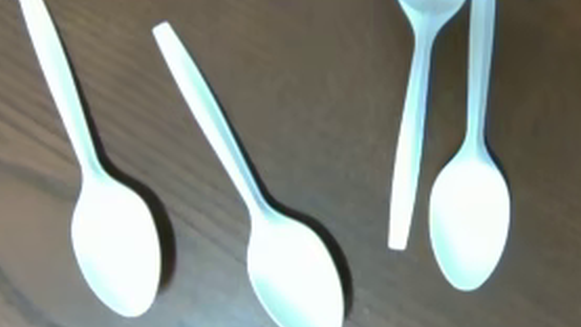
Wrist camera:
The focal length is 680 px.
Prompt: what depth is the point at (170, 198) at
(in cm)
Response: 33.4 cm

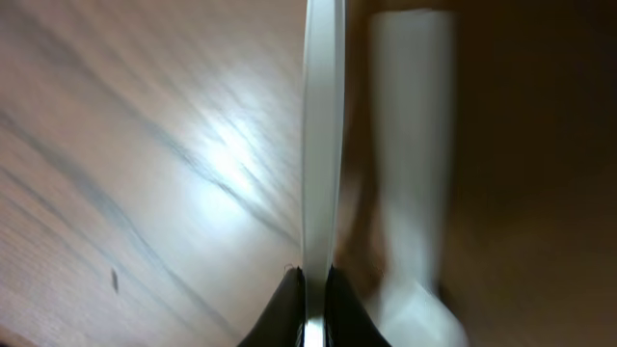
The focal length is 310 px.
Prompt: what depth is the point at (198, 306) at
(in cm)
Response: 17.0 cm

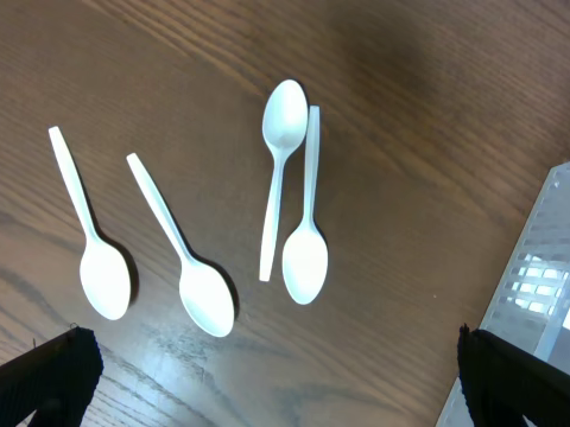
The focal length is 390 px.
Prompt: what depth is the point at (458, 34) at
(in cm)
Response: 35.6 cm

